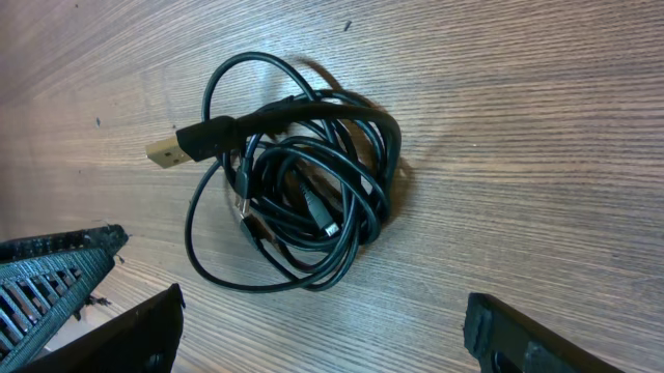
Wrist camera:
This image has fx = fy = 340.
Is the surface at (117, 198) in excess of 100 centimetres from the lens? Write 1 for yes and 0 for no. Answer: 0
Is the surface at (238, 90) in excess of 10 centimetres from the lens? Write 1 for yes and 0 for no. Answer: 1
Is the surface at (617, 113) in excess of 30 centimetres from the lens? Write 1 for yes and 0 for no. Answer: 0
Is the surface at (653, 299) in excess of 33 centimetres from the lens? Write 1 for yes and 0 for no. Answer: 0
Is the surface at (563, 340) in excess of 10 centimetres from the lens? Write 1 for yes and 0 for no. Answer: 0
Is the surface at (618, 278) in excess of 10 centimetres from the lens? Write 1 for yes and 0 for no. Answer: 1
